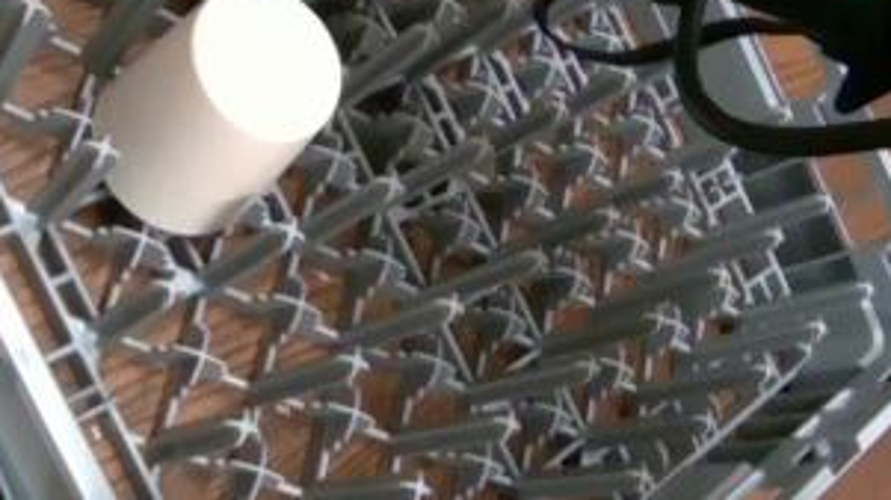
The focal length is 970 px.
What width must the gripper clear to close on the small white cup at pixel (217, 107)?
Roughly 60 mm.
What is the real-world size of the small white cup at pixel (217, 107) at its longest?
Somewhere around 102 mm.
